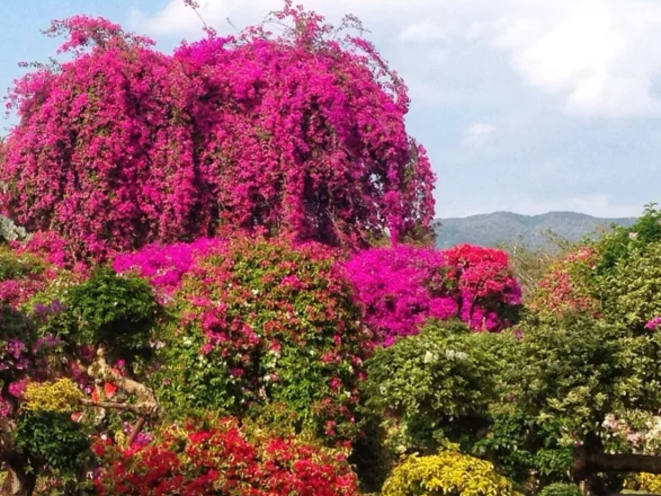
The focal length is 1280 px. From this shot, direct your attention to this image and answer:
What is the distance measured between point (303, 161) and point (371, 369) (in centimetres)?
1249

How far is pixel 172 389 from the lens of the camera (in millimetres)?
19222

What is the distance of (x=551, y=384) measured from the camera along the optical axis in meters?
8.52

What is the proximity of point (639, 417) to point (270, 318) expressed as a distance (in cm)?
1068

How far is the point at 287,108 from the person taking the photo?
30.4 m

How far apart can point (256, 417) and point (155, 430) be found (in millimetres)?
3962

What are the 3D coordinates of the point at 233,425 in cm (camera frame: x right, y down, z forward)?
(-103, 189, 1350)

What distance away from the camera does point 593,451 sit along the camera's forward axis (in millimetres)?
8812

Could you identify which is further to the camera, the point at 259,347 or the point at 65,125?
the point at 65,125

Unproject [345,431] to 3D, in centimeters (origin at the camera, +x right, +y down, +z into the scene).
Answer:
(22, 275, 1917)

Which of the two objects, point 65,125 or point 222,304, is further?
point 65,125

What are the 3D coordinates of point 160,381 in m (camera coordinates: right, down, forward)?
(-2.61, 2.05, 19.48)

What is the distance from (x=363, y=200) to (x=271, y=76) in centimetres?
372

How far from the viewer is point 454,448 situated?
54.4 feet

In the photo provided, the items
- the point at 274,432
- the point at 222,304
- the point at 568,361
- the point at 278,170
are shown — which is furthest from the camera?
the point at 278,170

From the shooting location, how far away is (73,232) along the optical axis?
3039cm

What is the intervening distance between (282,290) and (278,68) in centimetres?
1334

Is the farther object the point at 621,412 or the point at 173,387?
the point at 173,387

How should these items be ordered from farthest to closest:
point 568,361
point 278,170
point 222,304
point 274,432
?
point 278,170 > point 222,304 > point 274,432 > point 568,361

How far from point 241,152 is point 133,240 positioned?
11.1 feet

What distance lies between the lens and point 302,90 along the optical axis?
3041 centimetres

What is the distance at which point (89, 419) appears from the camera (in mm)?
16549

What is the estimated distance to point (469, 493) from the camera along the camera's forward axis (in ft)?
50.6
